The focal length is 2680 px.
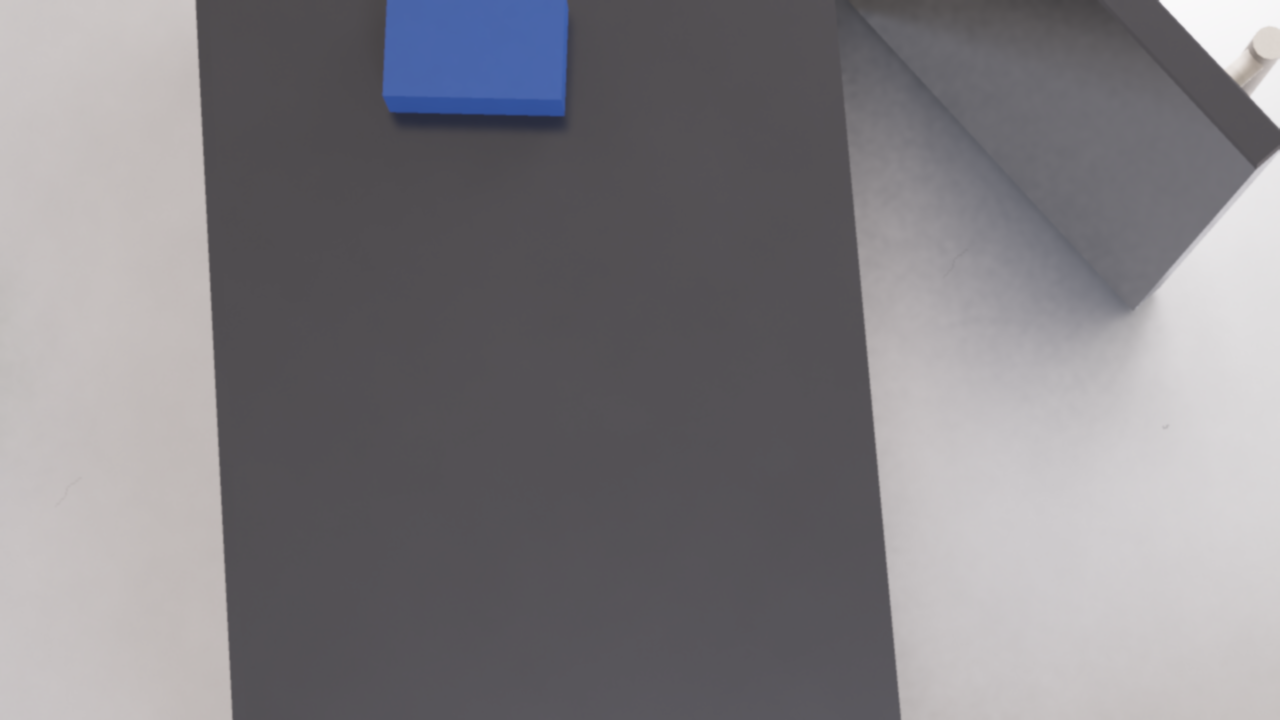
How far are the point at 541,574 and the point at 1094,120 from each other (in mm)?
257

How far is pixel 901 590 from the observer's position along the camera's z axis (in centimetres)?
101.9

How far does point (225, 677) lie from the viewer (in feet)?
3.346

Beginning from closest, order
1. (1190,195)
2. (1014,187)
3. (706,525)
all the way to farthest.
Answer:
(706,525)
(1190,195)
(1014,187)

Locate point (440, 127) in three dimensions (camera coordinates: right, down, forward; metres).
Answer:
(-0.060, -0.070, 0.809)

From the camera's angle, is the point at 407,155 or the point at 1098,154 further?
the point at 1098,154

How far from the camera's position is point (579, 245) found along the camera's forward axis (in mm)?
802

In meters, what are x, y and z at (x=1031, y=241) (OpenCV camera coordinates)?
(0.152, -0.046, 1.040)

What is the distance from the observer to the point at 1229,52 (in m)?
1.051

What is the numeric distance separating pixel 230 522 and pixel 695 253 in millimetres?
159

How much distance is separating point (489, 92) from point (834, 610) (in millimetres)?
183

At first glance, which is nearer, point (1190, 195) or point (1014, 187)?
point (1190, 195)

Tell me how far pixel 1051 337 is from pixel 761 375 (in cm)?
26.9

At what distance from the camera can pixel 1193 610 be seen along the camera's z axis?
101.5cm

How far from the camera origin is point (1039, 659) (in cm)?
101.4

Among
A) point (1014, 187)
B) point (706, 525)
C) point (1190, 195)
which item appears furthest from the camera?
point (1014, 187)

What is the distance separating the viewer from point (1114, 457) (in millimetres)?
1026

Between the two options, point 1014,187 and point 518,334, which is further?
point 1014,187

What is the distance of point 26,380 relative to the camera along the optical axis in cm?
104.0

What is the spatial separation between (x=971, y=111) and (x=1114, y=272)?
0.267 feet

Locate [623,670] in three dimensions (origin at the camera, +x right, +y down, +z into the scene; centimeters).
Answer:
(-0.5, 9.0, 78.1)

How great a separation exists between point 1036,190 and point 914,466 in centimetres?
11.5

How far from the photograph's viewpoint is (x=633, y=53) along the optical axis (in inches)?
31.95
